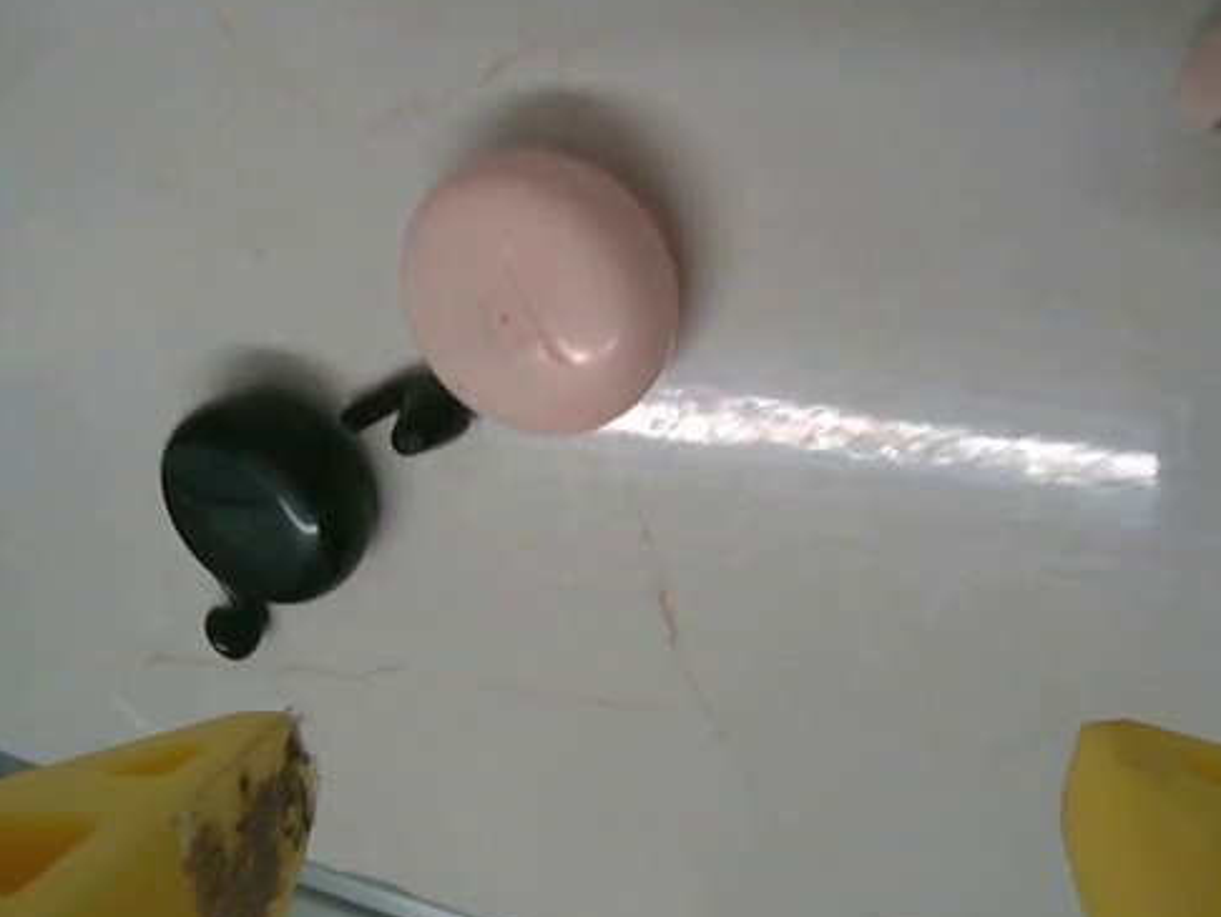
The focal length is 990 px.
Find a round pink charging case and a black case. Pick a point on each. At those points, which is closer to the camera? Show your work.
Round pink charging case: at (541, 290), depth ≈ 16.0 cm
Black case: at (270, 493), depth ≈ 20.4 cm
Depths: 16.0 < 20.4
Closer: round pink charging case
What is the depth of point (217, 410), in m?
0.208
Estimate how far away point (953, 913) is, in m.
0.207
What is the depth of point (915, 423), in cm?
16.5
